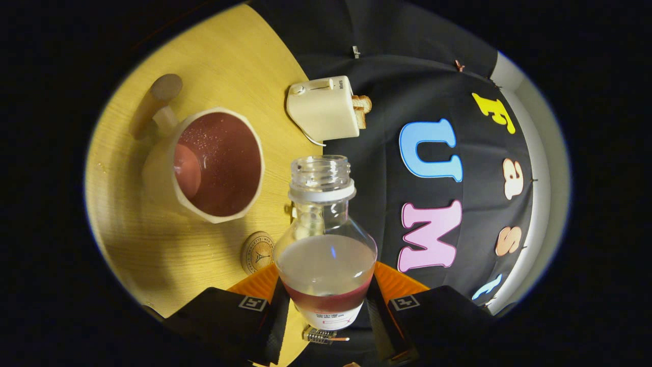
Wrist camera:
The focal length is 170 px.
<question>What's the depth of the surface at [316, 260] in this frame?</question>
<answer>Looks like 8.3 cm.</answer>
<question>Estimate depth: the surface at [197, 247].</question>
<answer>Around 12.9 cm.</answer>
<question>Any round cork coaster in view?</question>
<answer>yes</answer>
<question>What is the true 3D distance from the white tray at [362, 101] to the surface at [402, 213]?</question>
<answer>I can't answer that: there isn't a white tray in the photo.</answer>
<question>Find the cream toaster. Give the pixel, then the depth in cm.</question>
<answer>[323, 108], 33.3 cm</answer>
